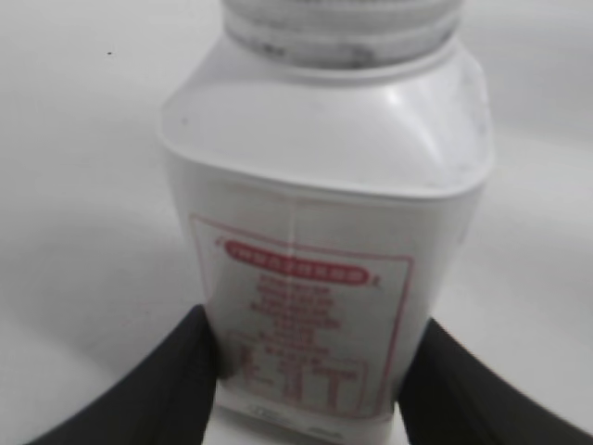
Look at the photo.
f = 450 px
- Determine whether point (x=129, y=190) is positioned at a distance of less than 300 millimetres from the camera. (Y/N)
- Y
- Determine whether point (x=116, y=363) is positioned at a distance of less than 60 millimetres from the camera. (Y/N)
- N
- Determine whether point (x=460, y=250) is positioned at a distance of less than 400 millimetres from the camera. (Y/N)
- Y
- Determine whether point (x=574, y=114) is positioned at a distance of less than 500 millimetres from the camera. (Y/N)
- Y
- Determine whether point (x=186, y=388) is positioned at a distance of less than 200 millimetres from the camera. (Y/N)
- Y
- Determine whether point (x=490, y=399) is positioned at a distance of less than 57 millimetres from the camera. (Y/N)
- N
